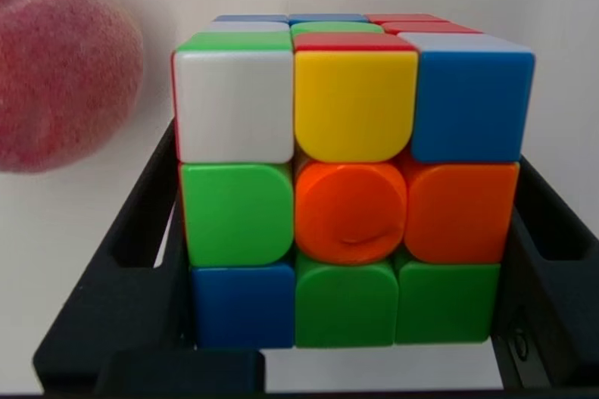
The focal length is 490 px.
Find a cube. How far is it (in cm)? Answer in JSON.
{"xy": [475, 66], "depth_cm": 7.9}
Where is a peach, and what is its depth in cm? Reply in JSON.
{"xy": [10, 49], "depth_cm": 12.6}
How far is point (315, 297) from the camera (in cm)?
9.1
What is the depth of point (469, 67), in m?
0.079
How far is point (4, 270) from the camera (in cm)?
22.6
